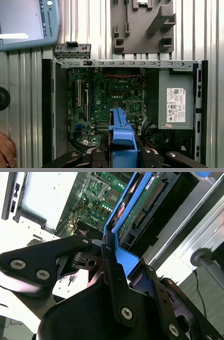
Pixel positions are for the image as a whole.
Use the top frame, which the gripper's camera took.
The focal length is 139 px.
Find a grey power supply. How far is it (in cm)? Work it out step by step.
Pixel: (175, 102)
Edges: (169, 128), (169, 74)
Apparent size = 128 − 74 = 54 px
Actual size ≈ 12.2 cm
Depth = focal length × actual size ÷ apparent size = 139 × 12.2 ÷ 54 = 31.4 cm
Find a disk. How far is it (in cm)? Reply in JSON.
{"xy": [122, 134], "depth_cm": 12.5}
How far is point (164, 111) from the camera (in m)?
0.311
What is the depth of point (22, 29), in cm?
44.0
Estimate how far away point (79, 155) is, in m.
0.101
